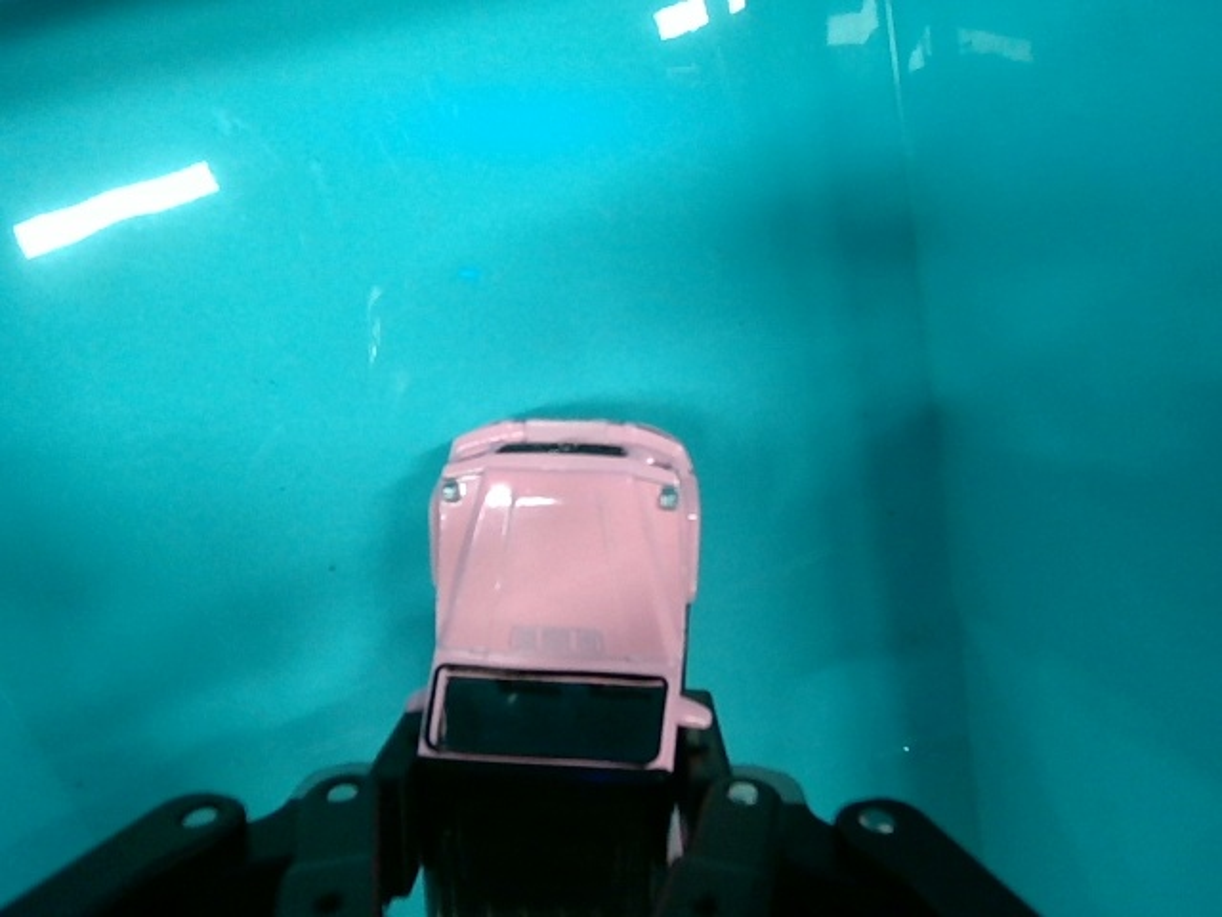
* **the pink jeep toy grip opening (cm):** 4.7
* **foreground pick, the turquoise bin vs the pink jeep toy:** pink jeep toy
